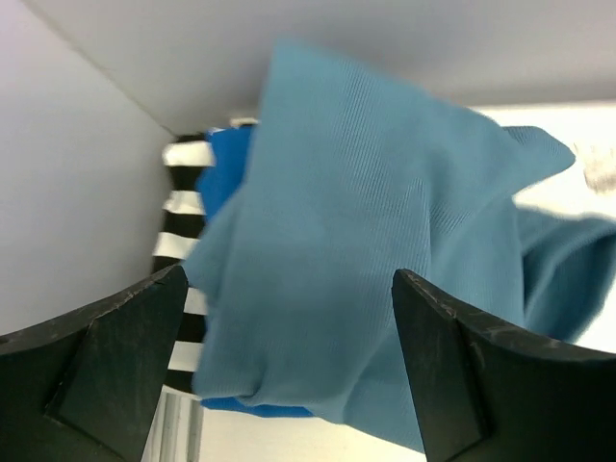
Q1. Tell me the distance between the camera and the point at (433, 414).
A1. approx. 10.3 cm

Q2. Of the point at (77, 408) and the point at (138, 17), which is a longer way from the camera?
A2. the point at (138, 17)

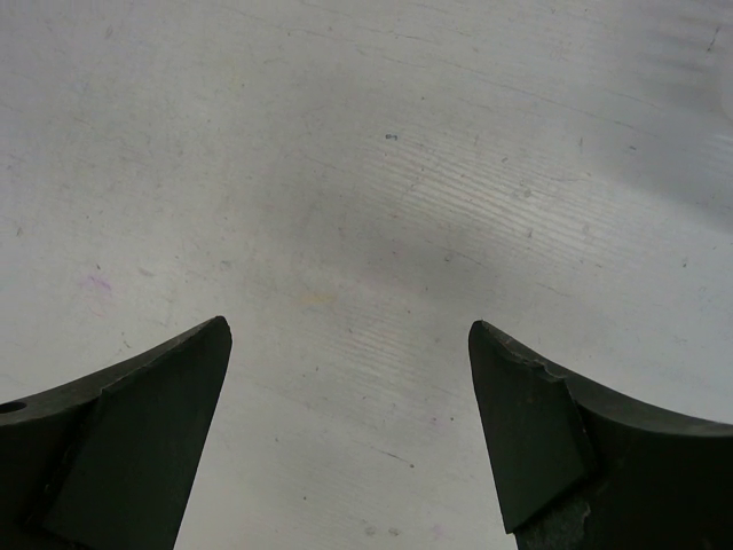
Q3. Tell me the distance between the camera and the point at (54, 93).
A3. approx. 29.6 cm

Q4. Of the point at (497, 476) and the point at (686, 325), which is a longer way from the camera?
A4. the point at (686, 325)

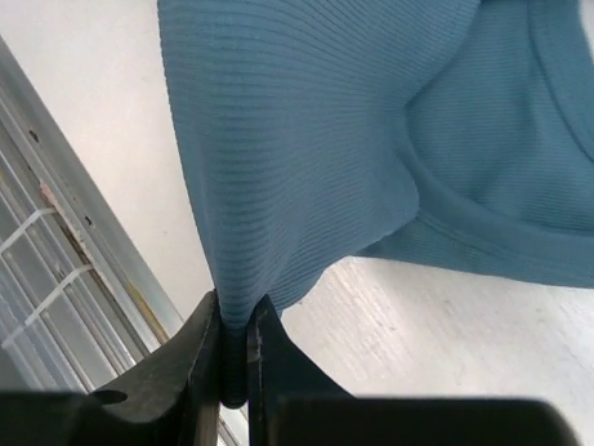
Q5. Tell me the distance between the camera and the point at (8, 273).
A5. approx. 33.6 cm

Q6. Of the point at (311, 362) and the point at (452, 90), which is a longer way from the camera?
A6. the point at (452, 90)

